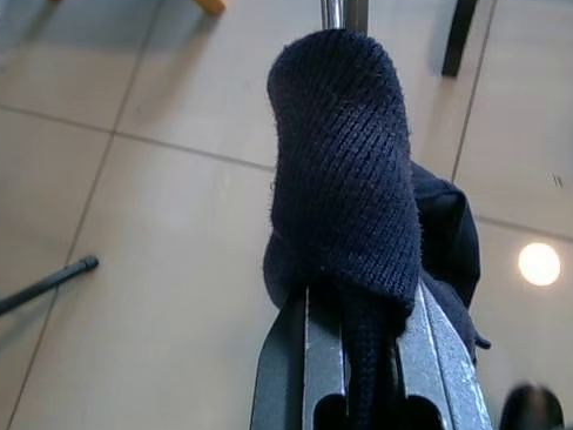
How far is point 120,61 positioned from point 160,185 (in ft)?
0.864

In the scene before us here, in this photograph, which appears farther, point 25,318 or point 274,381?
point 25,318

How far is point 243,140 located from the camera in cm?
83.5

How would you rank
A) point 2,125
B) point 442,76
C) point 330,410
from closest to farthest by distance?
point 330,410 → point 442,76 → point 2,125

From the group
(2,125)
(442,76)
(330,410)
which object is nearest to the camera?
(330,410)

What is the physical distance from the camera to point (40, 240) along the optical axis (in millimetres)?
906

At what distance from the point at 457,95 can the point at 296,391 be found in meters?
0.725

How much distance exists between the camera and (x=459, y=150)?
0.696 metres

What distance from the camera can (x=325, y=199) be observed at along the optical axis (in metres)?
0.079

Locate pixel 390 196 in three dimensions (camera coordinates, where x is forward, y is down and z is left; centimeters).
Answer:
(7.9, -0.3, -1.7)

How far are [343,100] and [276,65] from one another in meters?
0.018

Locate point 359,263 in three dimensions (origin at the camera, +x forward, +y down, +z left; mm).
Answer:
(76, 8, -12)

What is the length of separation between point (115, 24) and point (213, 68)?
23.1 centimetres

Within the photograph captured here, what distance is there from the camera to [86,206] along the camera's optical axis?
89.3 centimetres

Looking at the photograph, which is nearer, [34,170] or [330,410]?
[330,410]

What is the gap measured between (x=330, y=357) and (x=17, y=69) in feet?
3.581

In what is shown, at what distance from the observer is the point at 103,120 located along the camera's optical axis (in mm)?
908

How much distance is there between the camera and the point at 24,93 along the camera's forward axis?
95.6cm

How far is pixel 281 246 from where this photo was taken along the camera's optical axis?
0.285 ft

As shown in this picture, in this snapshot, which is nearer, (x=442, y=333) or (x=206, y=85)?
(x=442, y=333)

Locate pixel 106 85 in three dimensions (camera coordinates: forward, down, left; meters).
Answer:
(0.917, -0.248, 0.341)

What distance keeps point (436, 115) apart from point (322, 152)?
0.692 meters

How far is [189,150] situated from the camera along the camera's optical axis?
0.858 meters
